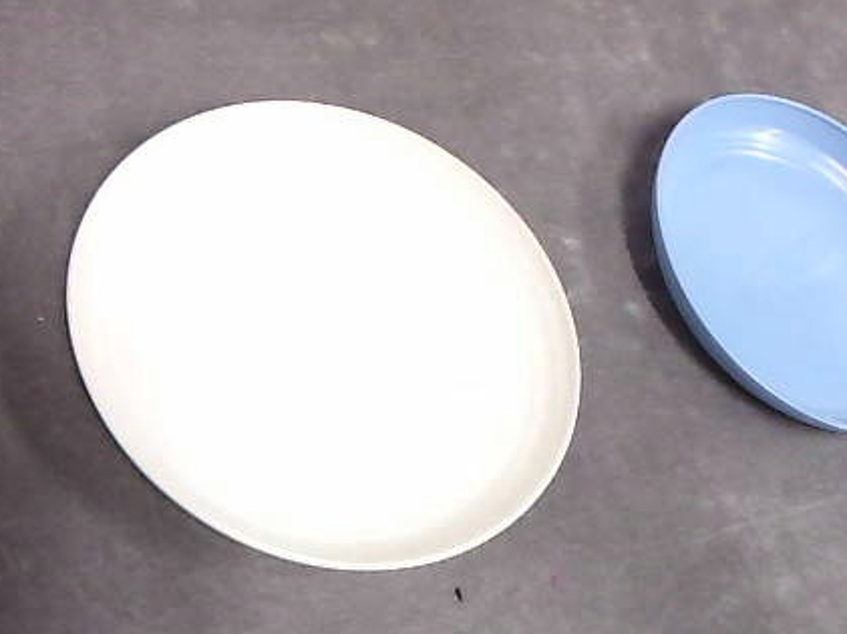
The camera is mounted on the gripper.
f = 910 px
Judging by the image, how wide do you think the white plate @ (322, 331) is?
7.9 inches.

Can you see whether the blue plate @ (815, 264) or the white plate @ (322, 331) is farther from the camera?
The blue plate.

